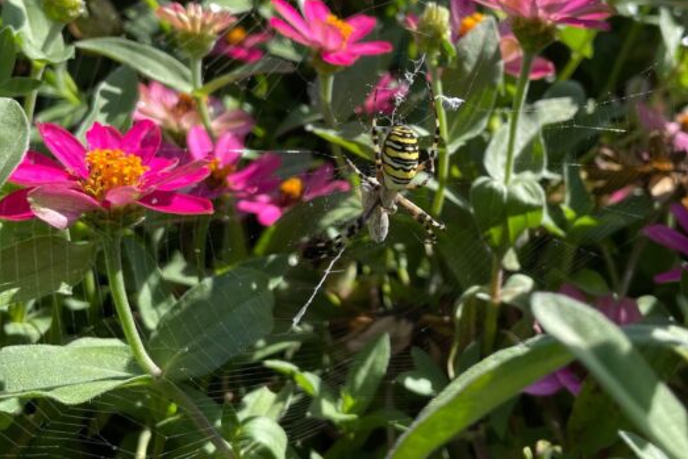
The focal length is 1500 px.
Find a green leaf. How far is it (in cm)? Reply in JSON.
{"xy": [37, 374], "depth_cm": 35.6}
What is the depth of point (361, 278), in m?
0.48
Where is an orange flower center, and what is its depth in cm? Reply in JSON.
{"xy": [111, 171], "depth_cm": 37.6}
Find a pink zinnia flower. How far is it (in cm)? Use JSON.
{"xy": [101, 176], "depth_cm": 37.5}
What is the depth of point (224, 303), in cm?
38.9
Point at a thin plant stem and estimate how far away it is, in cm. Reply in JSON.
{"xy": [445, 137], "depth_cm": 44.2}
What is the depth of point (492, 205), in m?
0.43
